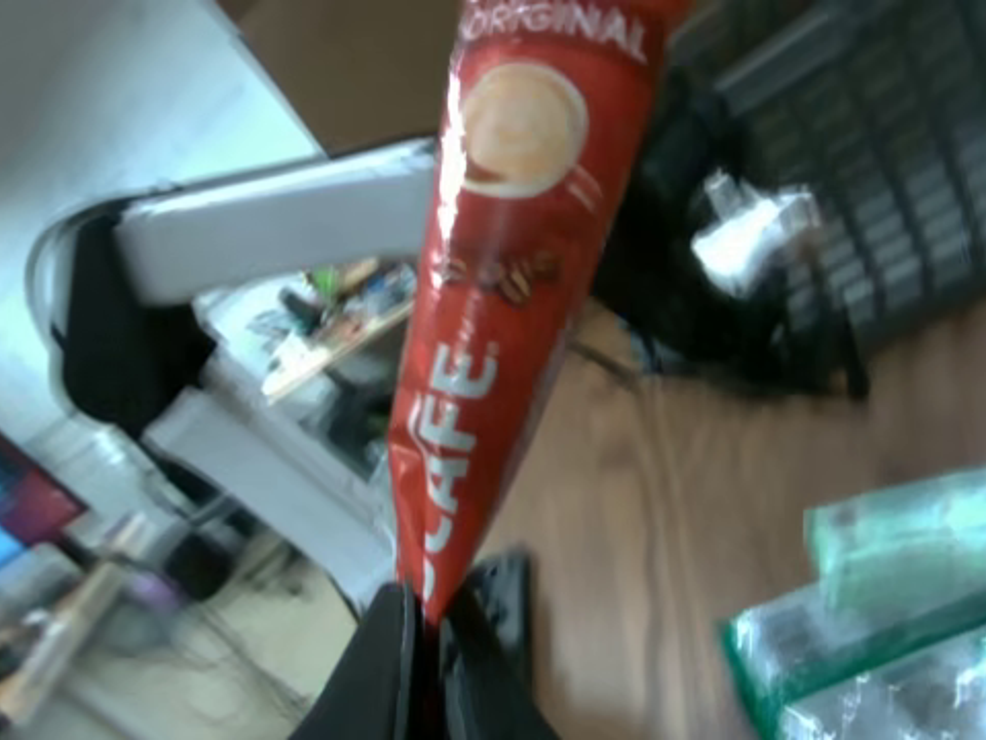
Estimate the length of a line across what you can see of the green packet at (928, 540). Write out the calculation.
Real size: about 6.3 cm
Edges: (919, 482), (938, 593)
Apparent size = sqrt((938 - 919)^2 + (593 - 482)^2) = 113 px
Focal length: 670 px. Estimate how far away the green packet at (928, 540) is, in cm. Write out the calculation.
Distance = focal length * real size / apparent size = 670 * 6.3 / 113 = 37.4 cm
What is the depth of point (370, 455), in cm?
269.2
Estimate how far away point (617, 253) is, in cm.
37.1
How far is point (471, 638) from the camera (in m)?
0.073
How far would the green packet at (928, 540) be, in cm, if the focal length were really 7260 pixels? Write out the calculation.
Distance = focal length * real size / apparent size = 7260 * 6.3 / 113 = 404.8 cm
